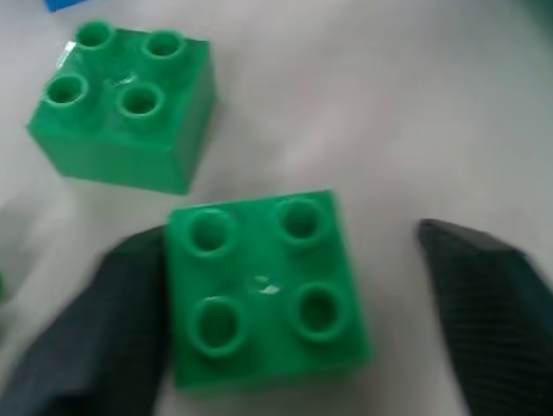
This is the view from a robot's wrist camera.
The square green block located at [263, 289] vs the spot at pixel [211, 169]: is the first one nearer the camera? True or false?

true

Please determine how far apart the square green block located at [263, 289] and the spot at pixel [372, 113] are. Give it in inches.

2.5 inches

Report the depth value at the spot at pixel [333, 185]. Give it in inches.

4.5 inches

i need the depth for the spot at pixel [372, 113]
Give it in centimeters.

12.5 centimeters

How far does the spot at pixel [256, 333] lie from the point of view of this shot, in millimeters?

81 millimeters

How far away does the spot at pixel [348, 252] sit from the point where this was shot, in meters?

0.105 meters

